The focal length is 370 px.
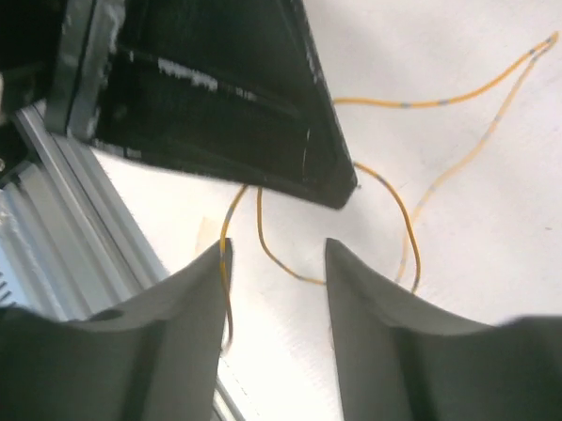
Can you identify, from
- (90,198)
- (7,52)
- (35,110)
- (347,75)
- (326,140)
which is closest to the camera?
(7,52)

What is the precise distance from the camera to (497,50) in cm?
29.2

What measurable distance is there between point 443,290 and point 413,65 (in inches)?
7.22

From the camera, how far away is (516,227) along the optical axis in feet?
0.876

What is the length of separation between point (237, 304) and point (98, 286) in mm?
133

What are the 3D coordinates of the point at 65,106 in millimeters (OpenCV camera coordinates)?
(-47, -23, 80)

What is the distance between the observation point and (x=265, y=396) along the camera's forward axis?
0.283m

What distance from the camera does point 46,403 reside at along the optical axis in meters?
0.040

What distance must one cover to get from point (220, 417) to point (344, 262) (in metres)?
0.234

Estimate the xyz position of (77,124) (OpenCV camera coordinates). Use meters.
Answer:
(-0.046, -0.019, 0.081)

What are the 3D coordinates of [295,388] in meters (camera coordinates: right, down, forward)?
(0.011, 0.137, 0.280)

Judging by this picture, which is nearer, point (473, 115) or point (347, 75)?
point (473, 115)

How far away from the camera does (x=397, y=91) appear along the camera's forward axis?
0.302 metres

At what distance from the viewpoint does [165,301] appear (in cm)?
8.7

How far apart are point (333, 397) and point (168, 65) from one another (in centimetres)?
26.3

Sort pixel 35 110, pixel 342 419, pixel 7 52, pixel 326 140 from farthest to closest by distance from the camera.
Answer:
pixel 35 110
pixel 342 419
pixel 326 140
pixel 7 52

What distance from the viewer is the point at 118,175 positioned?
1.126 feet

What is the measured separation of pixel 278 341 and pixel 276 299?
0.107 ft

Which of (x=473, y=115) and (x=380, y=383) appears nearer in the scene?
(x=380, y=383)

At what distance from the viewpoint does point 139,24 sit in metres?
0.085

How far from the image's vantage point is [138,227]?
1.081 feet

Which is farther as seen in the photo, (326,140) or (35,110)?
(35,110)

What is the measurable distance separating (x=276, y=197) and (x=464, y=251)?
0.494 ft
